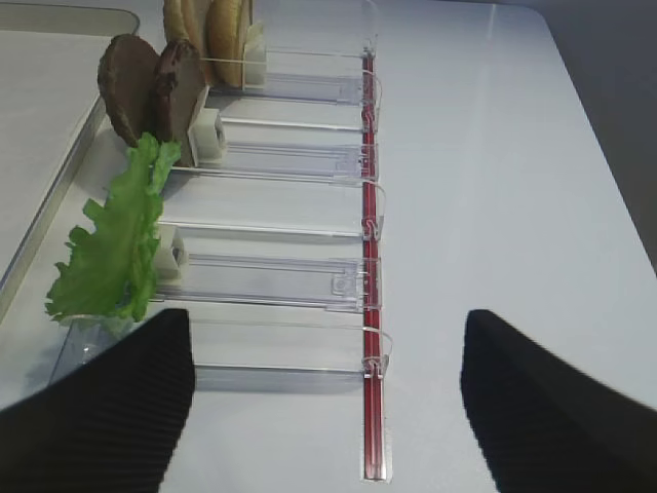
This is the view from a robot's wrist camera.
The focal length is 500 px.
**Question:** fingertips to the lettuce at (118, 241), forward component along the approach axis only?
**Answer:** Approximately 135 millimeters.

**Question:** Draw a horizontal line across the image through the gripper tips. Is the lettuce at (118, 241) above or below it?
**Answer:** Above.

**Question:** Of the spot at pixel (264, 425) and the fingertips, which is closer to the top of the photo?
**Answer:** The fingertips.

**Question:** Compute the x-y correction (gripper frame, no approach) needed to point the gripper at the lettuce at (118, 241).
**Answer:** Left by 108 millimeters; down by 32 millimeters.

